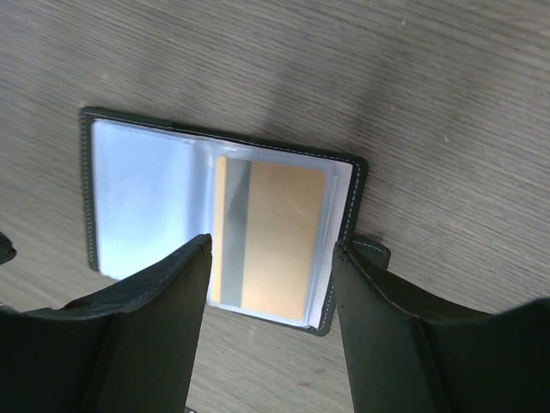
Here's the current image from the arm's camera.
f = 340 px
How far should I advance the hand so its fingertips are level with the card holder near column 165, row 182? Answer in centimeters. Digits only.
4.3
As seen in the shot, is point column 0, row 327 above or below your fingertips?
below
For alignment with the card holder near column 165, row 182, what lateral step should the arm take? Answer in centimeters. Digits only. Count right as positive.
-5.7
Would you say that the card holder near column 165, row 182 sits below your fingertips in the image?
no
